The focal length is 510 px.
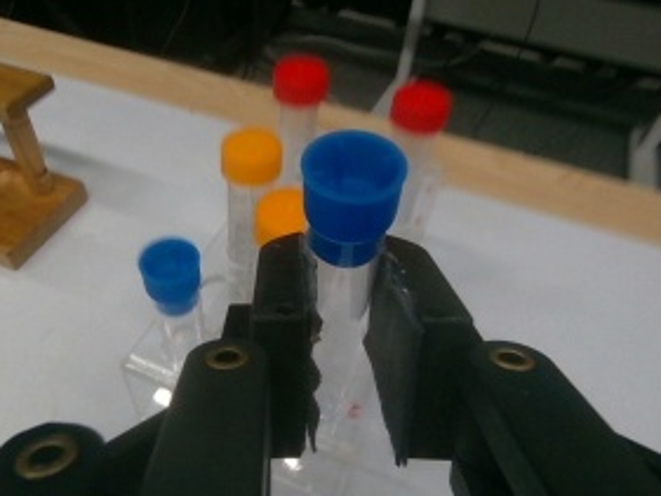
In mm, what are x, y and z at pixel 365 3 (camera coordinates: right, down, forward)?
(134, -971, 2047)

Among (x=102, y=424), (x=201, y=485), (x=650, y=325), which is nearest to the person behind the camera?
(x=201, y=485)

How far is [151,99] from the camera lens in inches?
17.37

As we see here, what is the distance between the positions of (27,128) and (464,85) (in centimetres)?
170.1

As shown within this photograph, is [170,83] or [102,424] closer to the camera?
[102,424]

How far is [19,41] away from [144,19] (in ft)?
3.515

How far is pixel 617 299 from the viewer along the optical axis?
307 mm

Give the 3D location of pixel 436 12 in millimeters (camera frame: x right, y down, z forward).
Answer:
(312, -705, 1562)

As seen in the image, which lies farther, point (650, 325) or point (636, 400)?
point (650, 325)

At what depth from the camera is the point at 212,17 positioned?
1.483 m

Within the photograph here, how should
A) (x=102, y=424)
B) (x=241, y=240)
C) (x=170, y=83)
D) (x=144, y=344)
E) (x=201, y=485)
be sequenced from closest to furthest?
(x=201, y=485)
(x=144, y=344)
(x=241, y=240)
(x=102, y=424)
(x=170, y=83)

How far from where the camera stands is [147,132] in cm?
37.2

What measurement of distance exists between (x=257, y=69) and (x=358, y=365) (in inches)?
69.70

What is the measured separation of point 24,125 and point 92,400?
0.151 metres

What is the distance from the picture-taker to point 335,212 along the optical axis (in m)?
0.069

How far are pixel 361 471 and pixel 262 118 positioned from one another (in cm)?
31.0

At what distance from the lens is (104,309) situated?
0.258m

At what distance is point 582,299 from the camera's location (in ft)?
0.996

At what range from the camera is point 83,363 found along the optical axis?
236 millimetres

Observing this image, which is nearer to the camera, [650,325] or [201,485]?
[201,485]

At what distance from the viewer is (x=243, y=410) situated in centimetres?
6.1

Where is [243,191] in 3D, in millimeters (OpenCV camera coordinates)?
(-30, -19, 171)

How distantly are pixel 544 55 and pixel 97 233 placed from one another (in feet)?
6.666
